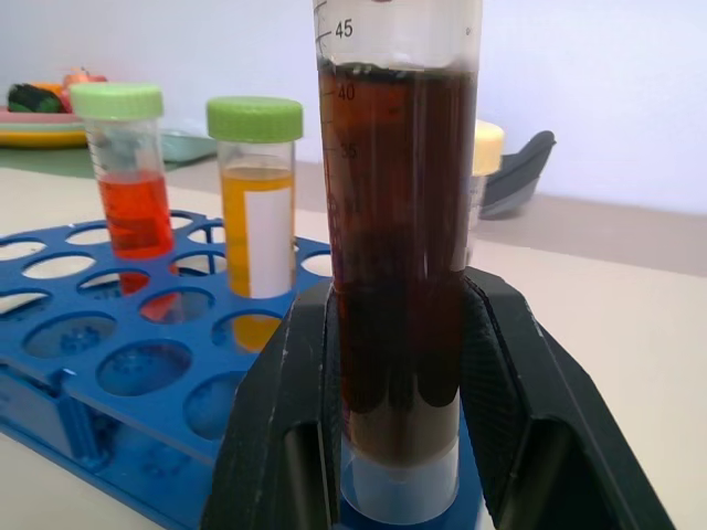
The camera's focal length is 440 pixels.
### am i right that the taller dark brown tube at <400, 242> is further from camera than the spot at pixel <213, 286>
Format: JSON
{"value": false}

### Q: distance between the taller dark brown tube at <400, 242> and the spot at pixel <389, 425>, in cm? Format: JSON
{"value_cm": 3.9}

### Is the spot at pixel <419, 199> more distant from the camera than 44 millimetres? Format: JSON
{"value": true}

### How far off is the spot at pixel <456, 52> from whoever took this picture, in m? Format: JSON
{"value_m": 0.067}

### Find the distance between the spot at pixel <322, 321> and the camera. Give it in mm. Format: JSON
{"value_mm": 75}

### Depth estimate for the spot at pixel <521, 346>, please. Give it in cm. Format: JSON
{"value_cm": 6.5}

